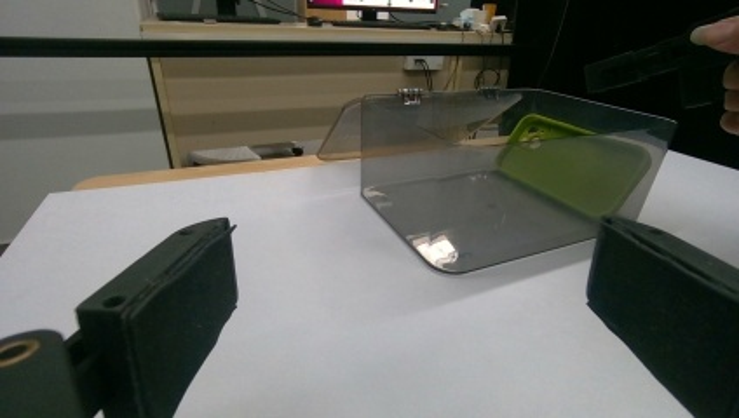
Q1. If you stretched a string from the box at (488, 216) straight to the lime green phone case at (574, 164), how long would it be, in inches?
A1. 3.0 inches

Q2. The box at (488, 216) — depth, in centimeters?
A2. 26.0 centimeters

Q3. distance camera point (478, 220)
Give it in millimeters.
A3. 258 millimeters

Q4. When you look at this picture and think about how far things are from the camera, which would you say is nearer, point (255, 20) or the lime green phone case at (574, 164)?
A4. the lime green phone case at (574, 164)

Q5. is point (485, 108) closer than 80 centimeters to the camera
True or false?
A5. true

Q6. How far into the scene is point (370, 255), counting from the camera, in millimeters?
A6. 295 millimeters

